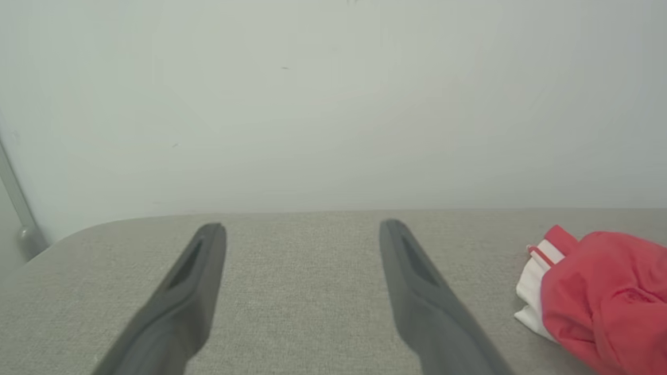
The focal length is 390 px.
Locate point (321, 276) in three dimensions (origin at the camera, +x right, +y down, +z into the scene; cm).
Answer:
(-1.1, 8.1, 35.4)

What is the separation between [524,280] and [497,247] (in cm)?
8.5

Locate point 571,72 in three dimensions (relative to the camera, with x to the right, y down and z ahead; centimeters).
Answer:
(35.3, -17.1, 58.7)

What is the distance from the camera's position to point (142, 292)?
34.7 centimetres

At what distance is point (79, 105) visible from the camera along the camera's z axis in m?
0.655

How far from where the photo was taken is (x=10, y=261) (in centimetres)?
70.7

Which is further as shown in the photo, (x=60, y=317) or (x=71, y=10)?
(x=71, y=10)

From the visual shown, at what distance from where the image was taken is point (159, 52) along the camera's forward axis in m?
0.613

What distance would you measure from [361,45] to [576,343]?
486 mm

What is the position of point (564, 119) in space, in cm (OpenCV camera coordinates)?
(35.8, -10.5, 61.3)

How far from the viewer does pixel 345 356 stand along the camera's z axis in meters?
0.267

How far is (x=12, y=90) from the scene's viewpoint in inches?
25.64

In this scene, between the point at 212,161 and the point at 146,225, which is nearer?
the point at 146,225

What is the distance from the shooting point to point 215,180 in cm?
69.2

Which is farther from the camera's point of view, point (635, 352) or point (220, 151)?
point (220, 151)

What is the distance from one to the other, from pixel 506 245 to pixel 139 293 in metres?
0.356

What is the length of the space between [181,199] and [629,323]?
2.219 feet

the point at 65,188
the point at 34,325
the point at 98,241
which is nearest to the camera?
the point at 34,325

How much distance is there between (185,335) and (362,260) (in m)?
0.308

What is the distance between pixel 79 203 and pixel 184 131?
11.20 inches

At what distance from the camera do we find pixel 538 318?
0.285 metres

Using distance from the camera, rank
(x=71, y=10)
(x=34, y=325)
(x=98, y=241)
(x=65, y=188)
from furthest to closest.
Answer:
(x=65, y=188) → (x=71, y=10) → (x=98, y=241) → (x=34, y=325)

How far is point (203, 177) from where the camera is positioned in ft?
2.268
